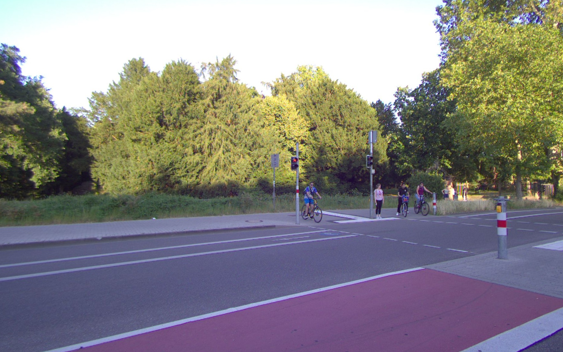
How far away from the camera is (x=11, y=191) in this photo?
45.8m

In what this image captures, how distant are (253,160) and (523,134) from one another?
2534 centimetres

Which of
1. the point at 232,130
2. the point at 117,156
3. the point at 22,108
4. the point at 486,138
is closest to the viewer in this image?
the point at 486,138

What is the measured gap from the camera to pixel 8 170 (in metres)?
43.0

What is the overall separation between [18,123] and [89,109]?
12.0m

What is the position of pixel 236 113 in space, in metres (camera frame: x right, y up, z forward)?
(-4.91, 6.70, 35.08)

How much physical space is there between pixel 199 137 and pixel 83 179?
39891mm

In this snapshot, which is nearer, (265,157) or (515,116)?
(515,116)

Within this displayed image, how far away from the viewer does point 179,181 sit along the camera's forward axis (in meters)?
33.9

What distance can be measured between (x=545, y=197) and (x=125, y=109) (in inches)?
1799

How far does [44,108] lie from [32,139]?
20.1 feet

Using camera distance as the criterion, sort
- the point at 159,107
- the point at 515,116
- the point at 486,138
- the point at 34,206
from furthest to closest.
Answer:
the point at 159,107 → the point at 486,138 → the point at 515,116 → the point at 34,206

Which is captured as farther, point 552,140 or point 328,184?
point 328,184

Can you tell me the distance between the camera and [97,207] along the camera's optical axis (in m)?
14.5

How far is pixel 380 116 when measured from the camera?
192 feet

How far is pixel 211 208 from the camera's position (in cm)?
1680

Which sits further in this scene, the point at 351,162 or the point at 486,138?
the point at 351,162

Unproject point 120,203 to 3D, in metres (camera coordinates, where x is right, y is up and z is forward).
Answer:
(-7.65, -1.26, 15.11)

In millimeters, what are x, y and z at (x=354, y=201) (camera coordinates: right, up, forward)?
(5229, -1771, 22751)

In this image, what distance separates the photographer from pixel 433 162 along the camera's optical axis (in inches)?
1539

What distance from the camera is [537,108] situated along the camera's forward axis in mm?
25038

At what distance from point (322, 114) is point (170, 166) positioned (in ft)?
67.4

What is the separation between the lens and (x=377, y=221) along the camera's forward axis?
13794 millimetres
